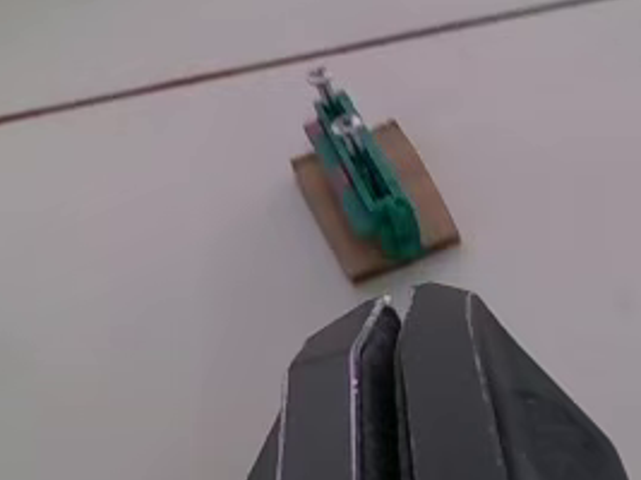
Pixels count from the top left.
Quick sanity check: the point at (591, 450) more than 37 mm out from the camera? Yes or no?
Yes.
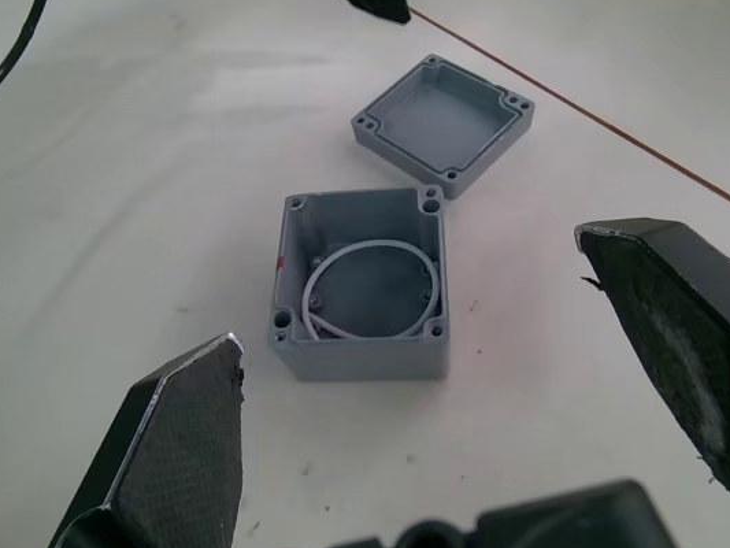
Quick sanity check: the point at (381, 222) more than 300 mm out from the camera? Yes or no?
No.
